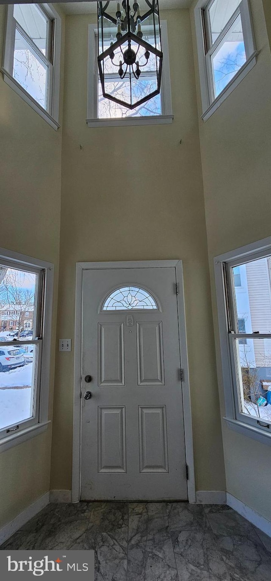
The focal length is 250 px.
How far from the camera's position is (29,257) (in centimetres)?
210

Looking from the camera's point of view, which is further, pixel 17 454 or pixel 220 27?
pixel 220 27

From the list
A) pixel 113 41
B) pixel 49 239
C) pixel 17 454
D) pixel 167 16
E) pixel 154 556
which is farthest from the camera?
pixel 167 16

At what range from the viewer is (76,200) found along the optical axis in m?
2.50

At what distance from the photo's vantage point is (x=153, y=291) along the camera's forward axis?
2309mm

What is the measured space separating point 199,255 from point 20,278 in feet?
5.21

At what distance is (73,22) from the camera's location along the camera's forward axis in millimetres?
2830

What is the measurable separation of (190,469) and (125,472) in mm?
542

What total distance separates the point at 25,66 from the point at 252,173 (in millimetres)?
2277

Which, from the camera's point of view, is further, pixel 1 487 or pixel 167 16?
pixel 167 16

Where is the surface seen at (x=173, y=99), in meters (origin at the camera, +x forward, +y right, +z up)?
(2.62, 0.40, 1.99)

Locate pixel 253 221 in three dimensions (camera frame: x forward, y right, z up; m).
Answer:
(1.94, 0.91, 0.53)

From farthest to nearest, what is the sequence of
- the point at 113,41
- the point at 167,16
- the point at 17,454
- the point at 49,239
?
the point at 167,16
the point at 49,239
the point at 17,454
the point at 113,41

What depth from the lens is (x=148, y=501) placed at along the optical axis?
6.73 ft

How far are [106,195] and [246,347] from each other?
1.89 metres

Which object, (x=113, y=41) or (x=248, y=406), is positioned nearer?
(x=113, y=41)

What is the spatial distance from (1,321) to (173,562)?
76.6 inches

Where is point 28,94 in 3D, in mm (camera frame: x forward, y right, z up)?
(2232, -950, 1731)

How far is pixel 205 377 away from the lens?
2.20 meters

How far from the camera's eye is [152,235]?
2.41 metres

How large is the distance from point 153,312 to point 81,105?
2316 mm

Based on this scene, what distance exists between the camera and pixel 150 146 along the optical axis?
2.55 meters

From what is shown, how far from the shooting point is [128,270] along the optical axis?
235cm
